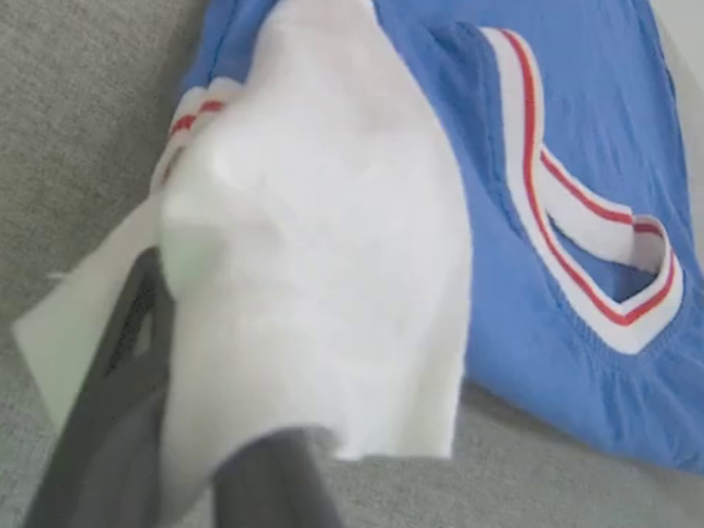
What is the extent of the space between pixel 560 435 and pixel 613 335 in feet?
0.147

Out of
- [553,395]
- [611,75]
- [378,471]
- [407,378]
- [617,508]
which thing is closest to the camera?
[407,378]

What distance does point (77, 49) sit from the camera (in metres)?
0.140

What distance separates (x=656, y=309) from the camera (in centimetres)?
33.4

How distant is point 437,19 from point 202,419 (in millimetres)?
209

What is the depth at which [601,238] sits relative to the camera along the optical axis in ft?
1.047

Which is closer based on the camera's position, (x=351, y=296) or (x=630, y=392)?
(x=351, y=296)

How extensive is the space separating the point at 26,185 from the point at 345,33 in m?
0.076

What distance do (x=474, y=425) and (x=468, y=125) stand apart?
10.0 centimetres

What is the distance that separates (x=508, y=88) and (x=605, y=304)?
9.5 centimetres

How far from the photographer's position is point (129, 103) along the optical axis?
0.492 feet

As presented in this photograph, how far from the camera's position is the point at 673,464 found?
328mm

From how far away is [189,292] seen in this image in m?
0.090

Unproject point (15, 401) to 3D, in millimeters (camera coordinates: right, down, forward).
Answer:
(-65, 28, 128)

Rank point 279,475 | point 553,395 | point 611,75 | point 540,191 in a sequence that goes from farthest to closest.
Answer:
point 611,75 → point 540,191 → point 553,395 → point 279,475

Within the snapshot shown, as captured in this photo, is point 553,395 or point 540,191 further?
point 540,191

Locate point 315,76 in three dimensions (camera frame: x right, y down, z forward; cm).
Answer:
(-0.7, -3.6, 13.5)

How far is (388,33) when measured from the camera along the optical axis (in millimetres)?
218

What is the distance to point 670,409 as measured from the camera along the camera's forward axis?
0.321 meters

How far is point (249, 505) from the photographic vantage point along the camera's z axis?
0.066m

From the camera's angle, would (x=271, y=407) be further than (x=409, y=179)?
No

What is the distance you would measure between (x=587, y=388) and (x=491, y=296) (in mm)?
63

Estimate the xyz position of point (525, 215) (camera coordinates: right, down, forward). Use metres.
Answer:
(0.056, -0.017, 0.259)
